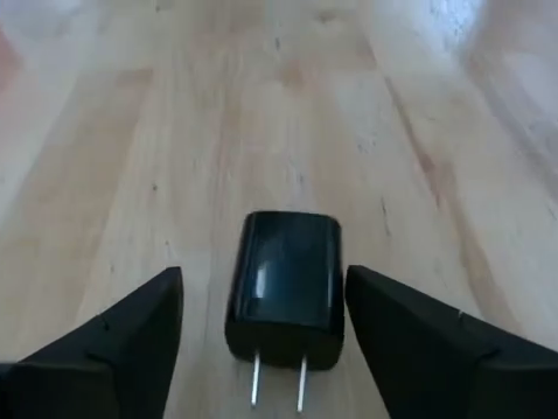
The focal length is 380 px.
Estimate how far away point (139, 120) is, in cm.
21.0
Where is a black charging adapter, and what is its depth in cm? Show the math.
Position in the image: (286, 285)
Opposite edges: (228, 304), (344, 317)
Size in the image = sqrt((344 - 228)^2 + (317 - 304)^2) = 117 px
Actual size ≈ 3.0 cm
Distance = focal length * actual size / size in the image = 380 * 3.0 / 117 = 9.7 cm
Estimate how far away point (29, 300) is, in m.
0.142
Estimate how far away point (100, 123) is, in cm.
21.0
